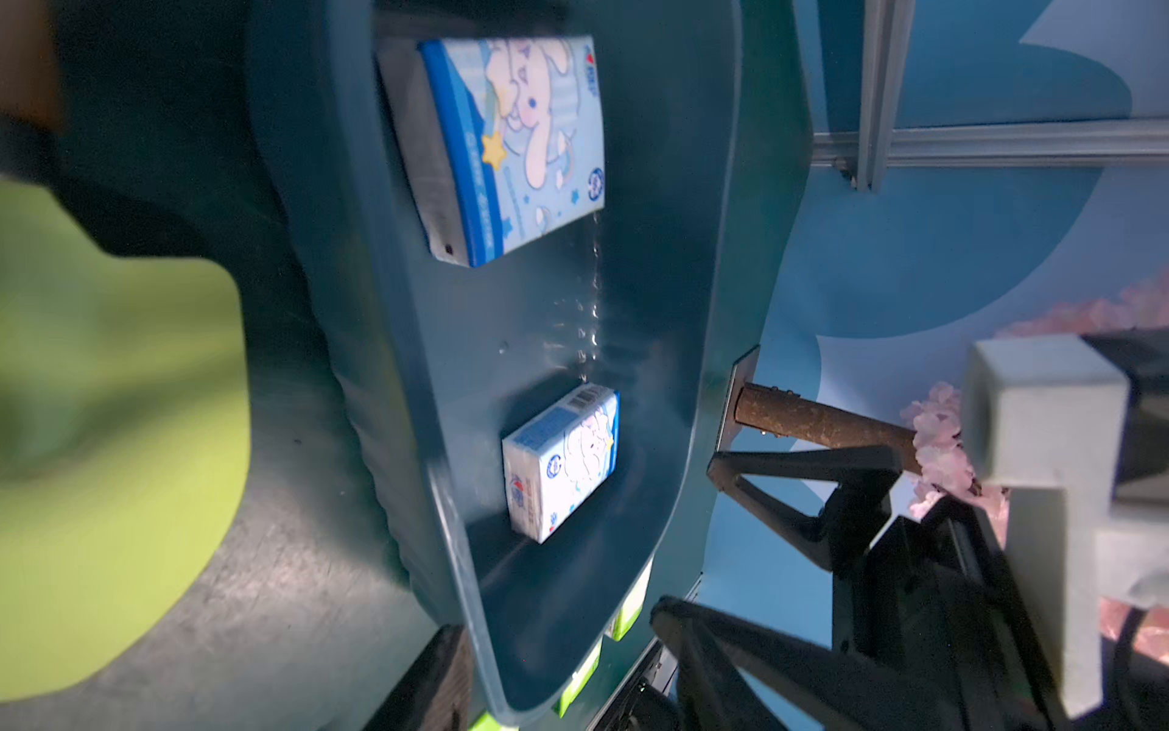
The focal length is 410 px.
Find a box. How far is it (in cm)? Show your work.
Location: (562, 450)
Endpoints: (508, 506), (619, 395)
Span in pixels = √((619 - 508)² + (506 - 395)²) = 157 px
Real span ≈ 8.2 cm
Distance = focal length × real span / span in pixels = 410 × 8.2 / 157 = 21.4 cm
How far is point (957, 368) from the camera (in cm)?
60.4
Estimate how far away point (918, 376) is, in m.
0.630
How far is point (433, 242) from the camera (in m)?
0.136
